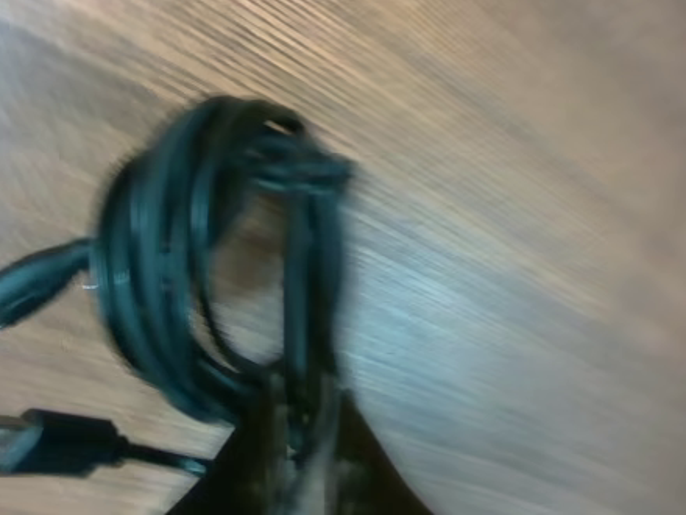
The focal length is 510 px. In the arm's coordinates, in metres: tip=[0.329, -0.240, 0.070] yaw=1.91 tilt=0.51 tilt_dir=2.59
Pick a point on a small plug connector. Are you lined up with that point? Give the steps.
Small plug connector: at (16, 291)
Going straight down, the gripper lands at: (211, 307)
Gap right in the image: about -0.056 m
Gap up in the image: about 0.010 m
Image right, in the arm's axes = (cos(yaw), sin(yaw)) = (cos(1.91), sin(1.91)) = (-0.333, 0.943)
Image up, in the arm's axes = (-sin(yaw), cos(yaw)) = (-0.943, -0.333)
Move = gap right * image right + gap up * image up = -0.056 * (-0.333, 0.943) + 0.010 * (-0.943, -0.333) = (0.009, -0.056) m
Goal = tip + move = (0.329, -0.240) + (0.009, -0.056) = (0.338, -0.296) m
Length of the move = sqrt(0.009^2 + (-0.056)^2) = 0.057 m
Lined up (within 0.02 m)? 0.057 >= 0.02, so no
